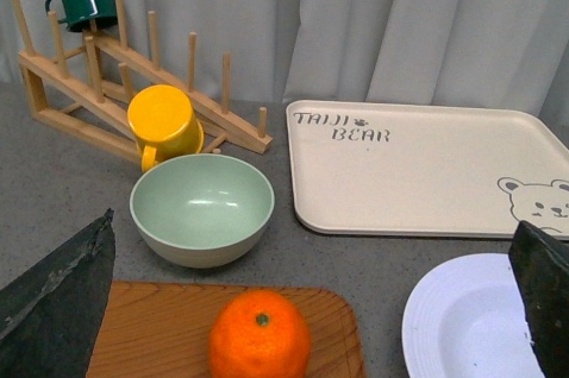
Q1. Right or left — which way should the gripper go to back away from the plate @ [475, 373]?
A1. left

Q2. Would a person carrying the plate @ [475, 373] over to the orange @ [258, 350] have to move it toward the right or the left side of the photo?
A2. left

